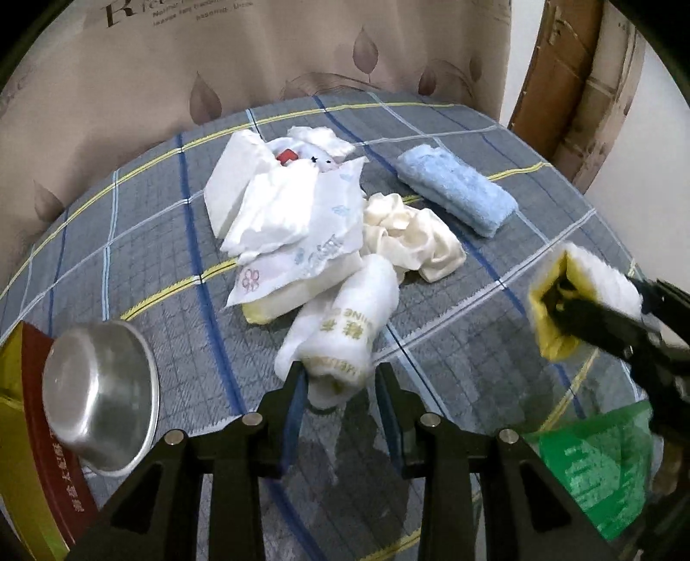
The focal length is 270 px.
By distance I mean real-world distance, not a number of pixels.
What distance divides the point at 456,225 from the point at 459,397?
14.9 centimetres

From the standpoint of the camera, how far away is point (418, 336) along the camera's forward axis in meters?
0.163

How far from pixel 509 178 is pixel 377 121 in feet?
0.651

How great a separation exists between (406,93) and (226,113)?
33.7 cm

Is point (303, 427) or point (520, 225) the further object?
point (520, 225)

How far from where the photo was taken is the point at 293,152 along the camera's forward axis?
21.0cm

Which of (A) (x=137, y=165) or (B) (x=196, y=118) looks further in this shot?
(B) (x=196, y=118)

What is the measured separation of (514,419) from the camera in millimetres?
132

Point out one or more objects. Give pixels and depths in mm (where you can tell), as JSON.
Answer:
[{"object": "upturned steel bowl", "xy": [98, 389]}, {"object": "folded blue towel", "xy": [457, 190], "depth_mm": 193}, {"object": "green packet", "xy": [599, 466]}, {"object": "cream satin scrunchie", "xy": [409, 237], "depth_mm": 158}]

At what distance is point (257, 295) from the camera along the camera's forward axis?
12.5cm

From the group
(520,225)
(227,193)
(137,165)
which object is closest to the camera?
(227,193)

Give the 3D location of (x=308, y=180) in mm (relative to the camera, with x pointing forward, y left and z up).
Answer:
(131, 17, 62)

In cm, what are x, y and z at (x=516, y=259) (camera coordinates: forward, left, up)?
(20.0, -16.0, 3.5)

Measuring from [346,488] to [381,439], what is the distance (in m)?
0.035

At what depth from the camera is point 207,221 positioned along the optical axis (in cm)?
21.1

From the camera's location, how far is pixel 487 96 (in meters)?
0.361

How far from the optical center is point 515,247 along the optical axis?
0.680 ft

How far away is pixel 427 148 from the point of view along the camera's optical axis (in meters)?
0.208
